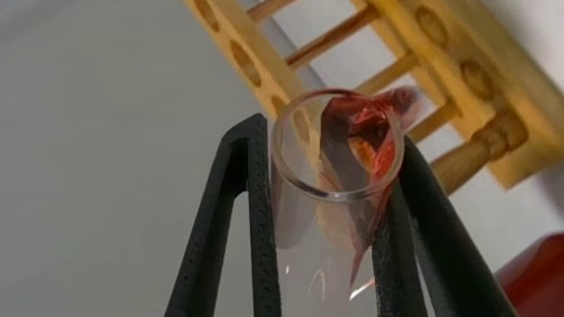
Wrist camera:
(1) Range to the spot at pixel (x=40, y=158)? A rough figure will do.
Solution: 45 cm
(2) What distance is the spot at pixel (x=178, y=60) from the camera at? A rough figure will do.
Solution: 47 cm
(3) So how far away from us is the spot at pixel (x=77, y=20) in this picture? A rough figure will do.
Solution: 48 cm
